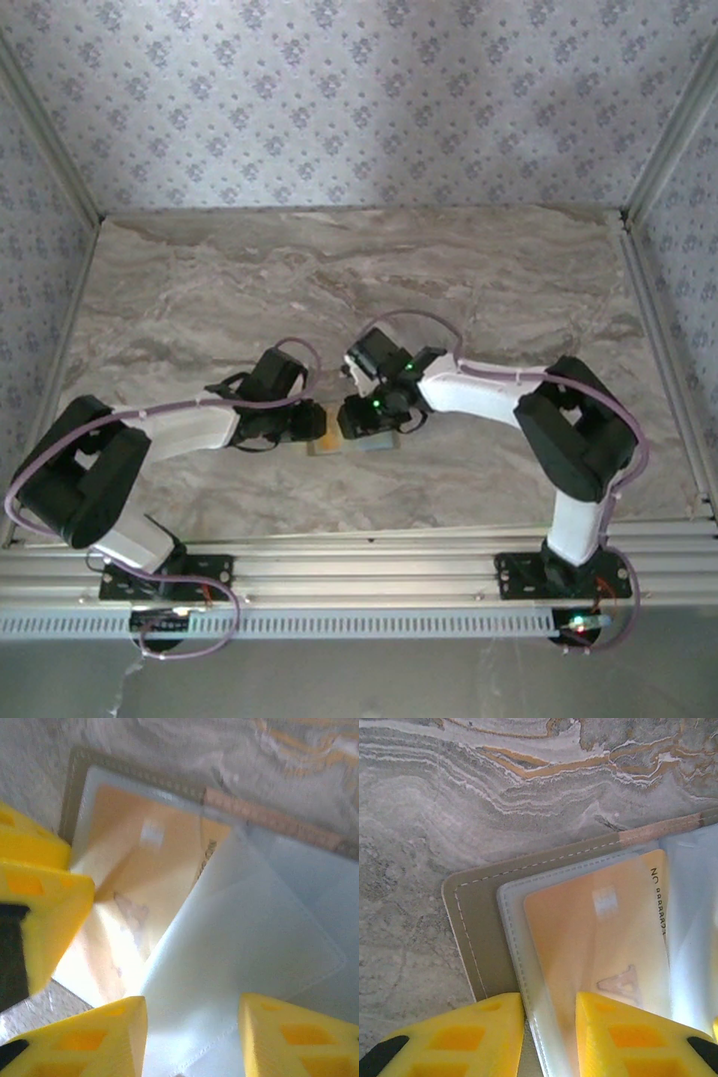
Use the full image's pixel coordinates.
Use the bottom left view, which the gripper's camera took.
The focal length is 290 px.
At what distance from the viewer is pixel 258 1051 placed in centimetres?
6.9

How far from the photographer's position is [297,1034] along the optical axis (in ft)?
0.233

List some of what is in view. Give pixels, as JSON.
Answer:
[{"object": "loose clear sleeve leaf", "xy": [248, 935]}]

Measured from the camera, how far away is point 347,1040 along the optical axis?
6.1cm

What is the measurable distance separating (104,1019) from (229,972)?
0.146ft

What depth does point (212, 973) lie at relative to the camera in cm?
10.3

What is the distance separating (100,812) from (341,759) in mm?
84

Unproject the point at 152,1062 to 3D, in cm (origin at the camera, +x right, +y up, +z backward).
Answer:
(-1.1, -6.7, -11.9)

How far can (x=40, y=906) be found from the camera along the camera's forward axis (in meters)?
0.081

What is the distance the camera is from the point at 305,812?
8.6 cm

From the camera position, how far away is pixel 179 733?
0.098 meters

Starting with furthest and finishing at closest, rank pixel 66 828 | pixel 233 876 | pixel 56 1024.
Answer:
1. pixel 66 828
2. pixel 233 876
3. pixel 56 1024

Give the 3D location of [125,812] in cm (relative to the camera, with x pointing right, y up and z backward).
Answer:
(-2.0, 3.2, -11.1)

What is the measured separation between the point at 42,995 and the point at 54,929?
85 millimetres

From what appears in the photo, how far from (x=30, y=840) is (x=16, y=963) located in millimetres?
47

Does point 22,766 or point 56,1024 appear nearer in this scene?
point 56,1024

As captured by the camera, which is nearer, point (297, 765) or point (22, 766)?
point (297, 765)

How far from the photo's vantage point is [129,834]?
0.111 m
